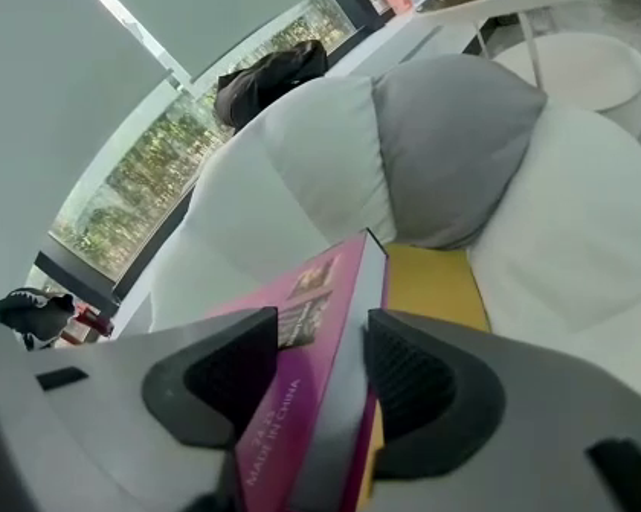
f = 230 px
Input: please estimate depth for the point at (185, 159)
(in centimetres)
Output: 66.0 centimetres
Input: If I'm looking through this camera, how far away is the point at (130, 163) in centimetres?
Output: 58.7 centimetres
Input: Which sits in front relative to the camera, the point at (194, 108) or the grey cushion @ (454, 144)?
Output: The grey cushion @ (454, 144)
Input: Which is closer to the camera if you compare the point at (293, 31) and the point at (351, 144)?
Output: The point at (351, 144)
Input: I want to know how far the point at (472, 249) is from the camera. (in centimetres)
Output: 26.6 centimetres
Input: The point at (441, 80) — depth in centimetres?
Output: 19.8 centimetres
